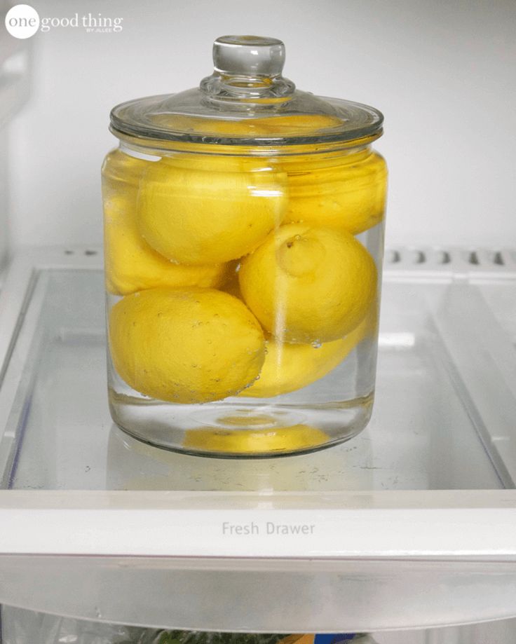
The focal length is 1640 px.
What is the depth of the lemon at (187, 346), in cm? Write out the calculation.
Endpoints: (109, 346), (265, 346)
Real size ≈ 7.2 cm
Size in the image = 265 - 109 = 156 px
Distance = focal length × real size / size in the image = 1640 × 7.2 / 156 = 75.7 cm
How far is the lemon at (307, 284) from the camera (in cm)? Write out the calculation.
Endpoints: (238, 280), (376, 280)
Real size ≈ 6.4 cm
Size in the image = 376 - 238 = 138 px
Distance = focal length × real size / size in the image = 1640 × 6.4 / 138 = 76.1 cm
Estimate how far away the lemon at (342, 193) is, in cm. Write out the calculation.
Endpoints: (288, 193), (386, 193)
Real size ≈ 4.6 cm
Size in the image = 386 - 288 = 98 px
Distance = focal length × real size / size in the image = 1640 × 4.6 / 98 = 77.0 cm
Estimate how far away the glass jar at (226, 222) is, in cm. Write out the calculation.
Endpoints: (245, 36), (245, 457)
Real size ≈ 19.6 cm
Size in the image = 457 - 36 = 421 px
Distance = focal length × real size / size in the image = 1640 × 19.6 / 421 = 76.4 cm
